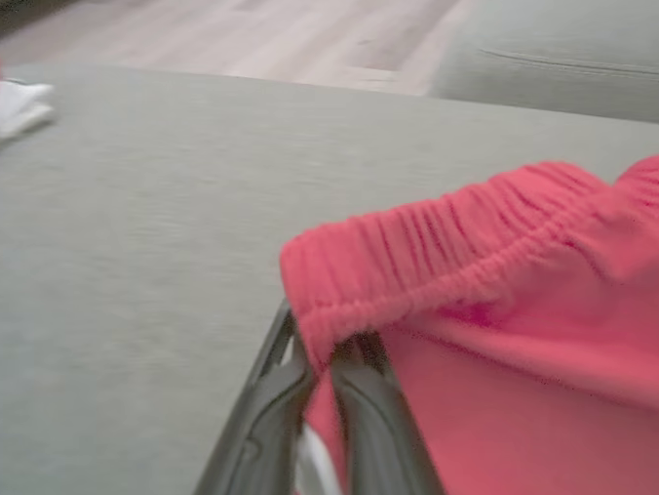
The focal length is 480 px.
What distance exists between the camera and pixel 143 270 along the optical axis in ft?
0.627

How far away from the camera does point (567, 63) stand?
401mm

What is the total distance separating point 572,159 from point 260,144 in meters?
0.153

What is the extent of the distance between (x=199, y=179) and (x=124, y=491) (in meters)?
0.149

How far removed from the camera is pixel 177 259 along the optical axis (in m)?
0.194

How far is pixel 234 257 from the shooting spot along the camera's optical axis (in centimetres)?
19.1

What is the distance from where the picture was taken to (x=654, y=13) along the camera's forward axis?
1.299 feet

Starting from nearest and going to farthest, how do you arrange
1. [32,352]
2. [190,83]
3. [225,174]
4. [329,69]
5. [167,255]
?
[32,352], [167,255], [225,174], [190,83], [329,69]

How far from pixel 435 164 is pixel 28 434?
0.630 feet

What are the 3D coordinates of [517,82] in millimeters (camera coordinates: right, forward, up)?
(160, 419, 141)

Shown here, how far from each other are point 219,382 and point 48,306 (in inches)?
3.37

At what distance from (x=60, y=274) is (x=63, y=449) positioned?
3.21 inches

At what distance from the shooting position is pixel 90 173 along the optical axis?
0.255 metres

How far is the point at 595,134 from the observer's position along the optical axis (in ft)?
0.800

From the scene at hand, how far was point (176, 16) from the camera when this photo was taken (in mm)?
1656

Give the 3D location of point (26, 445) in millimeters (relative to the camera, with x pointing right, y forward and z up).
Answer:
(-94, 142, -61)

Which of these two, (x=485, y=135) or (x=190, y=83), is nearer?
(x=485, y=135)

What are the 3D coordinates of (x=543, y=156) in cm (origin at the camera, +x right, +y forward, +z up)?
(9.9, 22.6, 4.2)

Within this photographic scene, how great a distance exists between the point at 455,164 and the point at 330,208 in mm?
64

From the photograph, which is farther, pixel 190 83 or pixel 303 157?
pixel 190 83

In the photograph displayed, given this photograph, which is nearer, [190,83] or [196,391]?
[196,391]

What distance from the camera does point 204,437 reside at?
0.448 feet

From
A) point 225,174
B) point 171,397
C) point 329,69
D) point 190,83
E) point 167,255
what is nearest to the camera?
point 171,397
